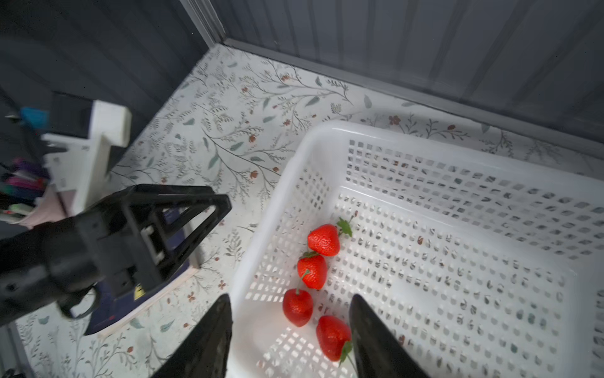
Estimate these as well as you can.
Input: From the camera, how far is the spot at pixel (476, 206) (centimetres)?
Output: 23.2 centimetres.
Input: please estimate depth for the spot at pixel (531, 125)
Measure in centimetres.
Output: 30.7 centimetres.
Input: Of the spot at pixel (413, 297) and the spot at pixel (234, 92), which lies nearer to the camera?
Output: The spot at pixel (413, 297).
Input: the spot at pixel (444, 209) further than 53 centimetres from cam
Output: No.
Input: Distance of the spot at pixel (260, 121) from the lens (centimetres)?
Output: 42.3 centimetres.
